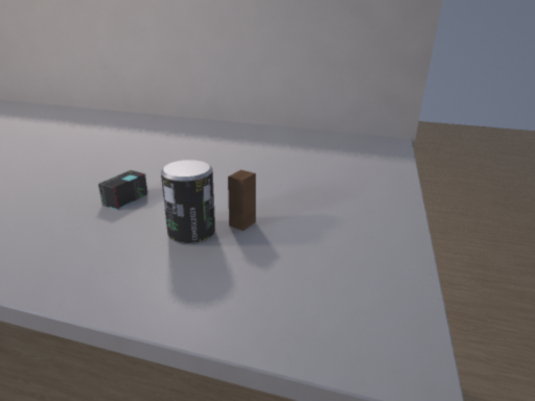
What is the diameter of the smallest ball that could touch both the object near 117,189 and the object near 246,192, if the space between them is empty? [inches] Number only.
8
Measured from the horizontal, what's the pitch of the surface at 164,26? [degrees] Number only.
90
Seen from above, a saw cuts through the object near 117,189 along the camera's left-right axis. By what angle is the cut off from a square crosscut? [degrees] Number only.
27
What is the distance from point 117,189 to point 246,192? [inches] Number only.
9
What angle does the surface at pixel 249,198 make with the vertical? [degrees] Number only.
0
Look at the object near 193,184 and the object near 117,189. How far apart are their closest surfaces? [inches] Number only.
5
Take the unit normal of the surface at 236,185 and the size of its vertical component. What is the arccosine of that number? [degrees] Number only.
89
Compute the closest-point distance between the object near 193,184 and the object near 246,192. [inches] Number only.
1
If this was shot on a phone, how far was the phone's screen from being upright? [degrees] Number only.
26
